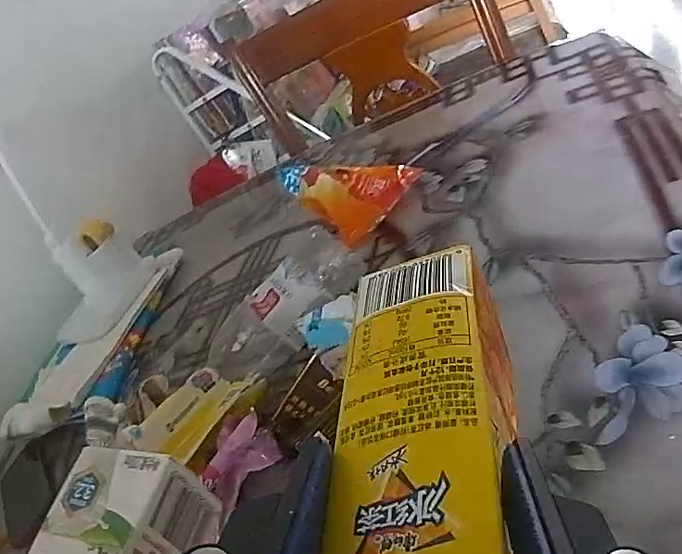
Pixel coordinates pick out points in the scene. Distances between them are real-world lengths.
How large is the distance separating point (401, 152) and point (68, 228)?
0.658 meters

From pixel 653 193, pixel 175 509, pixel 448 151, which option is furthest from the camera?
pixel 448 151

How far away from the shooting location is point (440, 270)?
161 millimetres

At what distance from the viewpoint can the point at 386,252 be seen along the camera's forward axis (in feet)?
1.630

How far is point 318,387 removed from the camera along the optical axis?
1.228 feet

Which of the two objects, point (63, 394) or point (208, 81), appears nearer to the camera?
point (63, 394)

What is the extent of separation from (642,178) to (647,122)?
8.9 centimetres

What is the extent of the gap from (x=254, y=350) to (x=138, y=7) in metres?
1.211

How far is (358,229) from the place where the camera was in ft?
1.736

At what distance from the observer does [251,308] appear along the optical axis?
441mm

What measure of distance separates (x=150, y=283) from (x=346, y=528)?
2.231 feet

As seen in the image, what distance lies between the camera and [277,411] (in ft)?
1.225

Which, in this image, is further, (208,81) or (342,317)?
(208,81)

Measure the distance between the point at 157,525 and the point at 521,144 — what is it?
47.0 centimetres

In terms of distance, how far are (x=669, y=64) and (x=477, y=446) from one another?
8.477 ft

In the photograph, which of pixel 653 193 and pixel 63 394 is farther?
pixel 63 394

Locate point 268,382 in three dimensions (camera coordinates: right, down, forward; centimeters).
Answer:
(-5.8, 8.2, 44.5)

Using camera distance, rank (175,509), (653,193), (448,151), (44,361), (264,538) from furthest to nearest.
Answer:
(44,361), (448,151), (653,193), (175,509), (264,538)

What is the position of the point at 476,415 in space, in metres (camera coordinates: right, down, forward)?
(0.028, 0.028, 0.113)

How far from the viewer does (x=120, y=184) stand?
110.8 centimetres

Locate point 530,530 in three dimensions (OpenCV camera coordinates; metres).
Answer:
(0.030, 0.040, 0.081)

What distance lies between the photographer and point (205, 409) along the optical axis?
0.385 m

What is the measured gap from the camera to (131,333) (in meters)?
0.661
